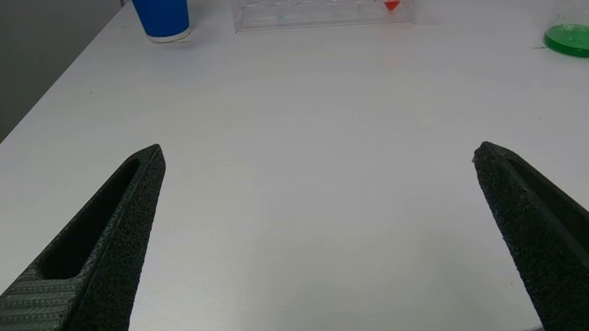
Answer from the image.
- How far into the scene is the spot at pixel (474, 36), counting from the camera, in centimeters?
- Maybe 47 centimeters.
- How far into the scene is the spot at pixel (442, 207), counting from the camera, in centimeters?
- Maybe 27 centimeters.
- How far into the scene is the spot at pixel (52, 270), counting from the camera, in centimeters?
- Maybe 8 centimeters.
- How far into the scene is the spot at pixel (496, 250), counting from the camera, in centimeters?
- Maybe 24 centimeters.
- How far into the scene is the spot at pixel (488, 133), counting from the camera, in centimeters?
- Maybe 33 centimeters.
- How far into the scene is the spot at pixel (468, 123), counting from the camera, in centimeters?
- Maybe 34 centimeters.
